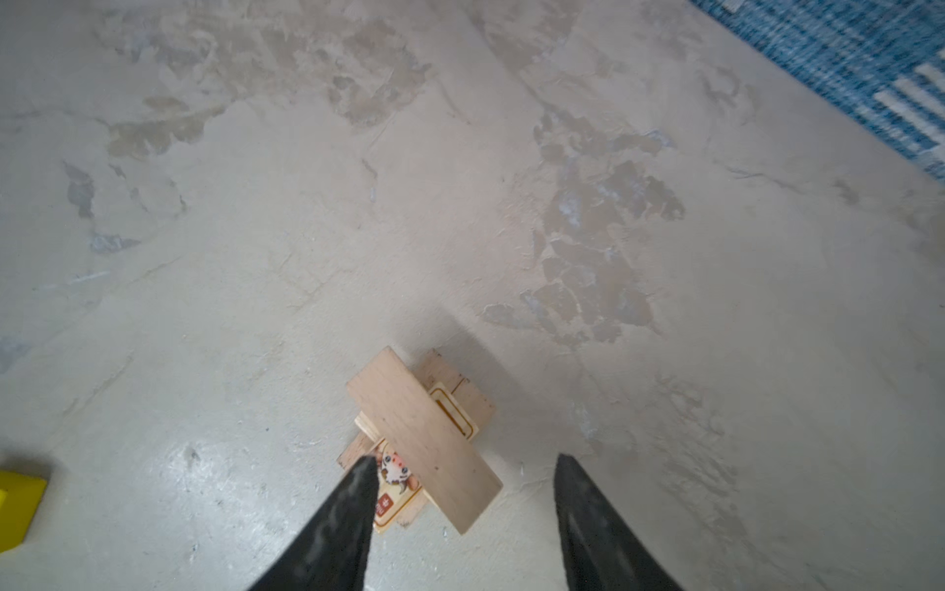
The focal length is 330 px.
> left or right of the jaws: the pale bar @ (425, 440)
left
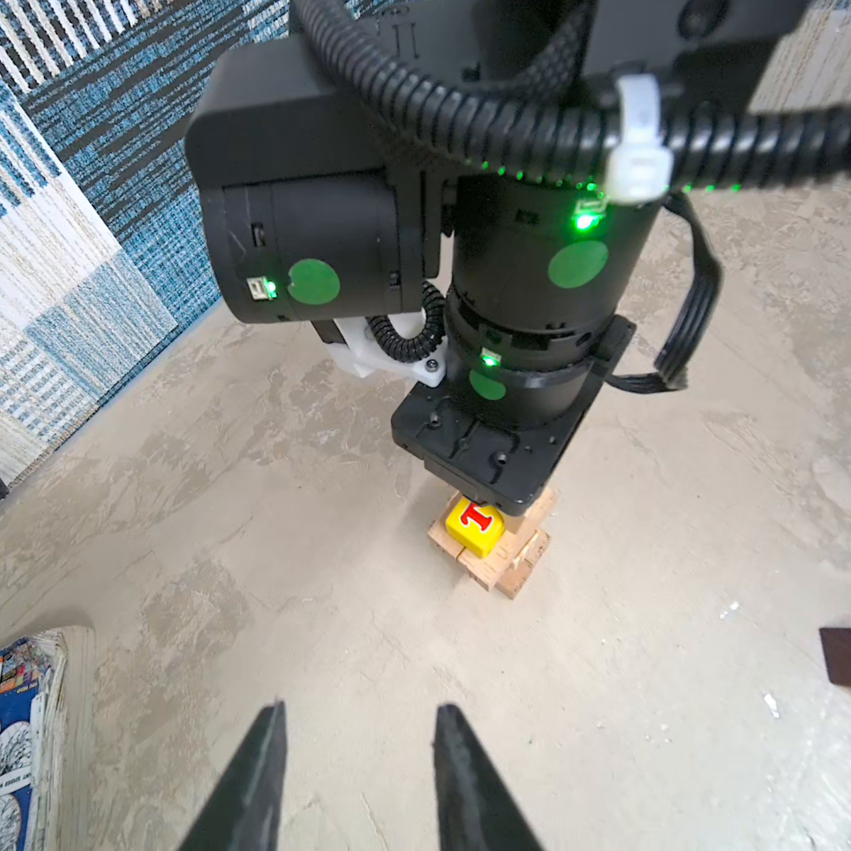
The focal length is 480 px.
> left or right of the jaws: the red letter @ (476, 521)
right
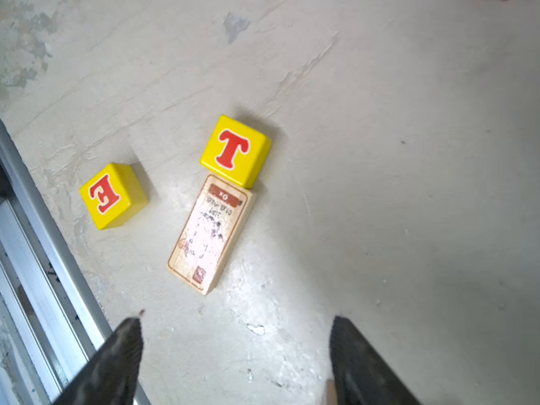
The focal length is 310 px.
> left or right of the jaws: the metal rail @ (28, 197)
left
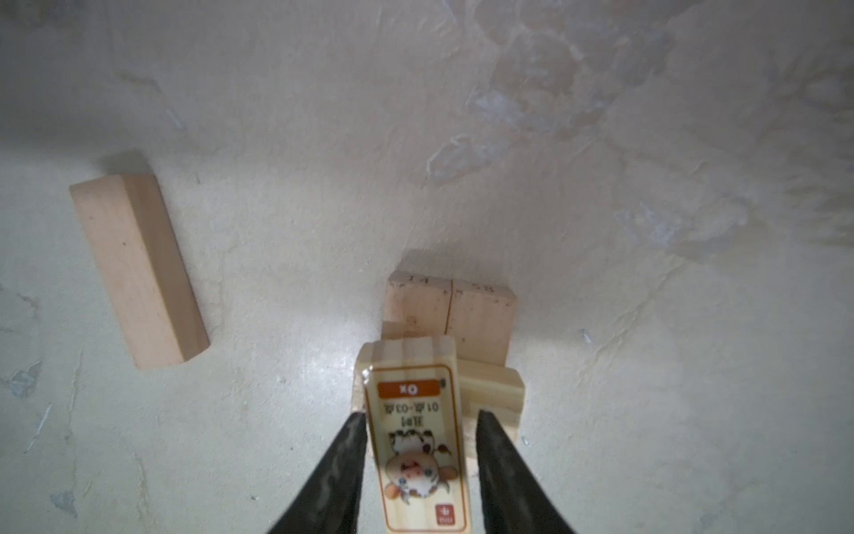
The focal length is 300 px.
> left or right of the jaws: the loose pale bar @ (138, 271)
left
